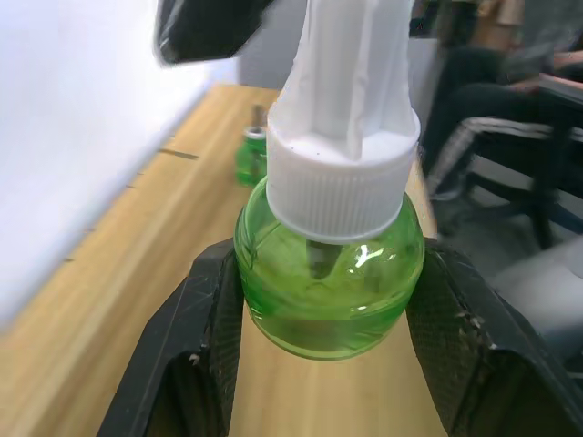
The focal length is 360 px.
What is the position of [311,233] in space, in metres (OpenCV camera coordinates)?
(0.004, 0.003, 0.063)

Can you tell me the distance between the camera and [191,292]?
67 mm

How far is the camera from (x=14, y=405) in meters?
0.200

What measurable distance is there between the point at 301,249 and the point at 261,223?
10 mm

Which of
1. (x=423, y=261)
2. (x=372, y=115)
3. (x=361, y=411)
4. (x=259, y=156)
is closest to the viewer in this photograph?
(x=372, y=115)

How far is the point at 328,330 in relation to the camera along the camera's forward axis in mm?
75

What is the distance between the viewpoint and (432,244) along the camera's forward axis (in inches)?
3.16

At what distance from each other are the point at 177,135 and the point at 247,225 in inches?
15.49

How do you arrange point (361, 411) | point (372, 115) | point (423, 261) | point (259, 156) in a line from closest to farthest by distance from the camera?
point (372, 115) < point (423, 261) < point (361, 411) < point (259, 156)

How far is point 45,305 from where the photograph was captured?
25.3 centimetres

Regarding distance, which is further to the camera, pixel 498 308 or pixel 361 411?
pixel 361 411

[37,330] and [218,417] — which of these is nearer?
[218,417]

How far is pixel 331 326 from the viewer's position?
0.074m

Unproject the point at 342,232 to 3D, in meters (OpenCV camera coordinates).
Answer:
(0.009, 0.003, 0.062)

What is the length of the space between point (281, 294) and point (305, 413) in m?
0.159

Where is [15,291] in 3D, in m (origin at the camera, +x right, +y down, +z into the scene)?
(-0.199, 0.056, 0.260)

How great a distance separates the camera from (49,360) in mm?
220

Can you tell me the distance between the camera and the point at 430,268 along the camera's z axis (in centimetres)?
7.6

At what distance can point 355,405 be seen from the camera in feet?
0.664

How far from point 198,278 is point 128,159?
33.0 cm

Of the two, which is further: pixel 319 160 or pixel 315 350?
pixel 315 350
